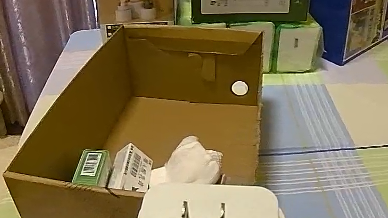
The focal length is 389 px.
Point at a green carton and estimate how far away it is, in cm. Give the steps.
Pixel: (92, 167)
Edge pixels: (76, 165), (109, 169)
Span in pixels = sqrt((109 - 76)**2 + (169 - 165)**2) = 33 px
Real span ~ 3.7 cm
Depth = focal length * real span / span in pixels = 389 * 3.7 / 33 = 43.6 cm
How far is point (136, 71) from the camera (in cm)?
60.0
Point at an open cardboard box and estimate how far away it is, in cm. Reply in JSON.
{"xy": [94, 196], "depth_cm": 29.1}
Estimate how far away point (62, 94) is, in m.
0.400
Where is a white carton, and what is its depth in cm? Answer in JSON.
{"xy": [130, 173], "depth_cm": 43.6}
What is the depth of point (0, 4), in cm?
145.3
